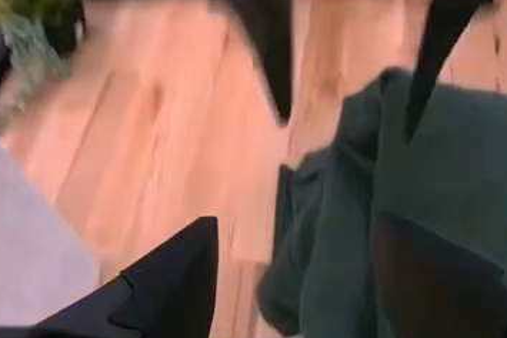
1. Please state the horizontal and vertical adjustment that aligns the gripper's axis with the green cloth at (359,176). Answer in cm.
Go 5.8 cm right and 6.2 cm down.
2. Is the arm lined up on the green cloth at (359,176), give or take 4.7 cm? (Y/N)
N.
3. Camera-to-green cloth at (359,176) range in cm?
Estimated at 31.2 cm.
